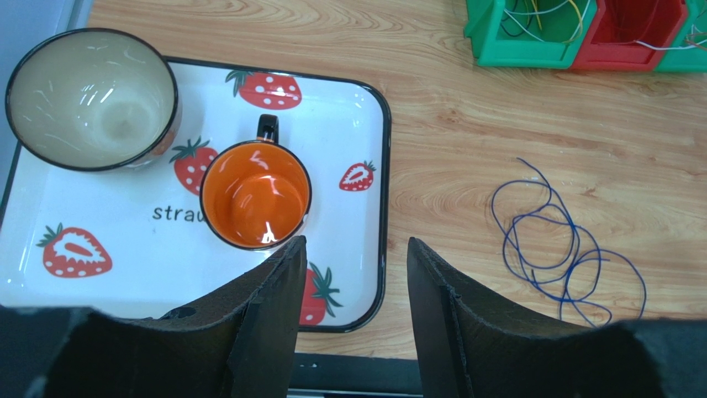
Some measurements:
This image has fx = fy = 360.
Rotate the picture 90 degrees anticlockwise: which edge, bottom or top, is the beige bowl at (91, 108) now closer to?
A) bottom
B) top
A
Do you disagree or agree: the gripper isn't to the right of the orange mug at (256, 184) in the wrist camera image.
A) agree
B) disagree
B
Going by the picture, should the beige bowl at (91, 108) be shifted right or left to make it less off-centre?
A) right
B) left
A
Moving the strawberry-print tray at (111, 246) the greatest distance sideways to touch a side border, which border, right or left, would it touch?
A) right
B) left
A
